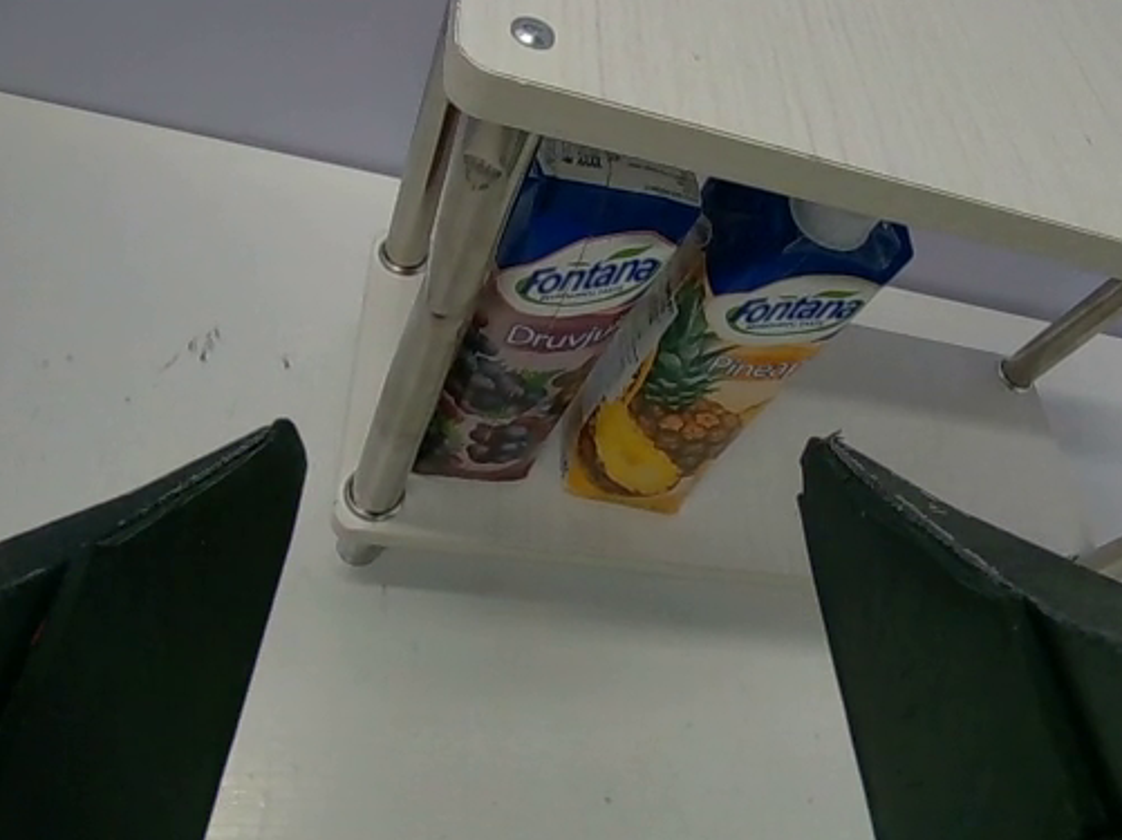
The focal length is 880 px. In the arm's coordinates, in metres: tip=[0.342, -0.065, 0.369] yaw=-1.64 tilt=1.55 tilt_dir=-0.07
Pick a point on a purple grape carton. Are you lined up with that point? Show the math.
Purple grape carton: at (554, 332)
Going straight down, the gripper lands at: (320, 819)
Offset right in the image ≈ 0.038 m
Offset up in the image ≈ 0.137 m
Image right, in the arm's axes = (cos(yaw), sin(yaw)) = (cos(-1.64), sin(-1.64)) = (-0.069, -0.998)
Image up, in the arm's axes = (-sin(yaw), cos(yaw)) = (0.998, -0.069)
Move = offset right · image right + offset up · image up = 0.038 · (-0.069, -0.998) + 0.137 · (0.998, -0.069) = (0.134, -0.047) m
Target = tip + move = (0.342, -0.065) + (0.134, -0.047) = (0.476, -0.112) m
Distance to move = √(0.134² + (-0.047)²) = 0.142 m
Lined up (within 0.02 m)? 0.142 ≥ 0.02, so no
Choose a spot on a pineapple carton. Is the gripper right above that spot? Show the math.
Pineapple carton: at (733, 366)
Going straight down, the gripper lands at: (320, 819)
Offset right in the image ≈ 0.117 m
Offset up in the image ≈ 0.143 m
Image right, in the arm's axes = (cos(yaw), sin(yaw)) = (cos(-1.64), sin(-1.64)) = (-0.069, -0.998)
Image up, in the arm's axes = (-sin(yaw), cos(yaw)) = (0.998, -0.069)
Move = offset right · image right + offset up · image up = 0.117 · (-0.069, -0.998) + 0.143 · (0.998, -0.069) = (0.135, -0.127) m
Target = tip + move = (0.342, -0.065) + (0.135, -0.127) = (0.477, -0.192) m
Distance to move = √(0.135² + (-0.127)²) = 0.185 m
Lined up (within 0.02 m)? 0.185 ≥ 0.02, so no
